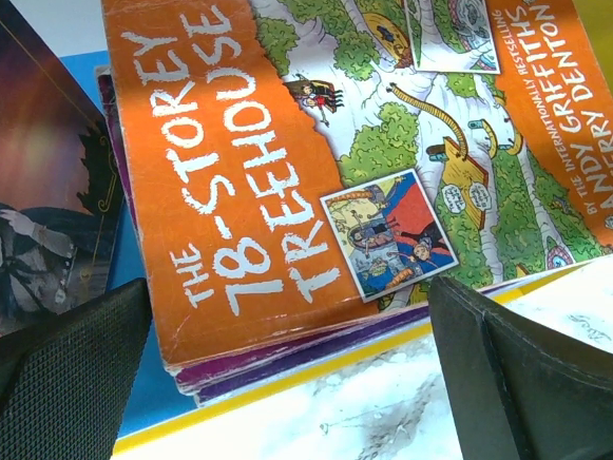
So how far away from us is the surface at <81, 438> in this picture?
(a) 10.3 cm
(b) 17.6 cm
(a) 10.3 cm
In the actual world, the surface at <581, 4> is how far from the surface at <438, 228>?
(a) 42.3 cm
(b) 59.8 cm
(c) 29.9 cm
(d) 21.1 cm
(d) 21.1 cm
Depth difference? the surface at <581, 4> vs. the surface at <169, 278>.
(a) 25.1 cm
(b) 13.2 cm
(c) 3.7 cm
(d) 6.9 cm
(b) 13.2 cm
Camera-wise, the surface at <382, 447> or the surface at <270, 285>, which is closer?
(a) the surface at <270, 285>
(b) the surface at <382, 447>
(a) the surface at <270, 285>
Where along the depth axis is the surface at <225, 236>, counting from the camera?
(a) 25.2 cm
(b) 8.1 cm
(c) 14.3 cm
(c) 14.3 cm
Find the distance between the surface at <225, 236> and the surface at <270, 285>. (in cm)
2.1 cm
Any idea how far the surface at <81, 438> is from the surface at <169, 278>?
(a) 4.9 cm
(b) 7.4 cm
(a) 4.9 cm
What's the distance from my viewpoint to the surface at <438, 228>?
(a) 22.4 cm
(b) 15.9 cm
(b) 15.9 cm
